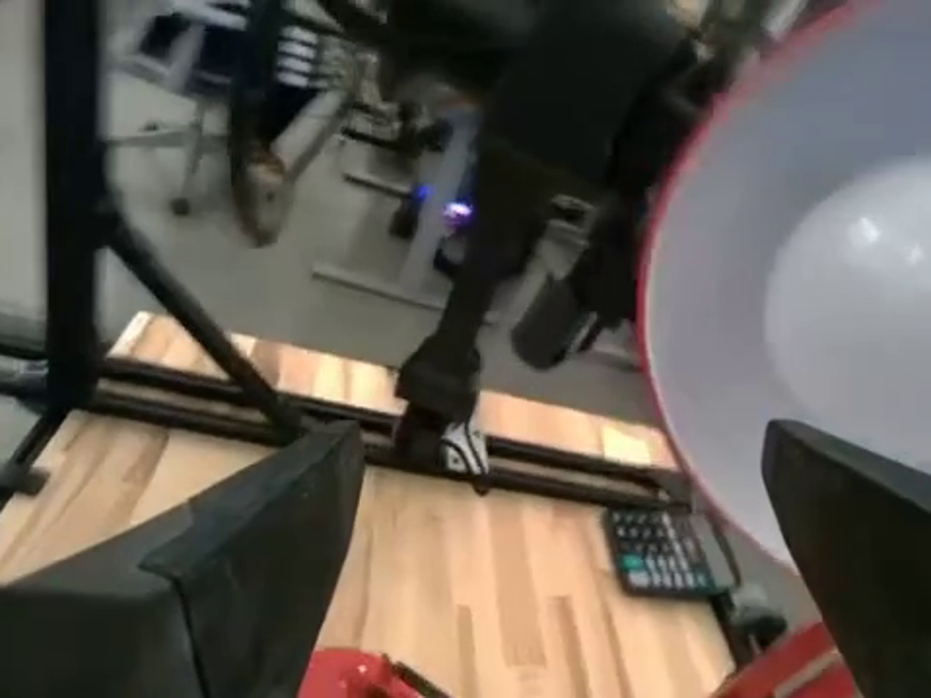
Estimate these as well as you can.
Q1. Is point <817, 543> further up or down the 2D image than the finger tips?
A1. Down.

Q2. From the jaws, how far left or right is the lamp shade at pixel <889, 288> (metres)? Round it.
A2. right by 0.07

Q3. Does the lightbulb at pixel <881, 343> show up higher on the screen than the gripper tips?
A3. Yes.

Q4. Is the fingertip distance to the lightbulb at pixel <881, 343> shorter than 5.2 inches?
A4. Yes.

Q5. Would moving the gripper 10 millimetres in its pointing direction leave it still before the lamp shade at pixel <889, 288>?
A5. Yes.

